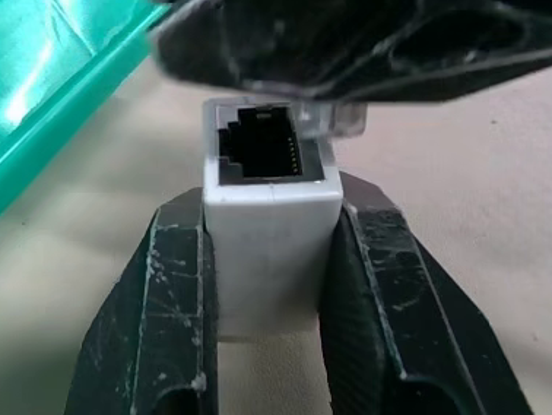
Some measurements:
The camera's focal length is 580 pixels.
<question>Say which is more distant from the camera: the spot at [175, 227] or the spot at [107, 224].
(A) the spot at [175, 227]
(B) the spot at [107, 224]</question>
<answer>(B) the spot at [107, 224]</answer>
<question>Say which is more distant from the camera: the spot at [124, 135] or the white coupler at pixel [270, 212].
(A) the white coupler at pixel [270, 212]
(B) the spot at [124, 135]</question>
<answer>(B) the spot at [124, 135]</answer>
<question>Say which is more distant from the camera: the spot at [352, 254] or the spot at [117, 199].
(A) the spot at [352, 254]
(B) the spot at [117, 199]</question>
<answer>(B) the spot at [117, 199]</answer>
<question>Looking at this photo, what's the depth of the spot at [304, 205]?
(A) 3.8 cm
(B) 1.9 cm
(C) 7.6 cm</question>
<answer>(C) 7.6 cm</answer>
